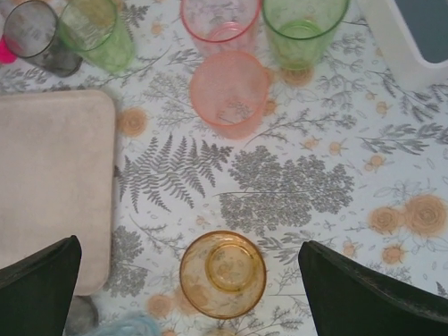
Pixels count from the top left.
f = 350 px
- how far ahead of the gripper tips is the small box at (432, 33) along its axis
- 268 mm or so.
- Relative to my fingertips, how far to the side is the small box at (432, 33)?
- Roughly 237 mm right for the small box at (432, 33).
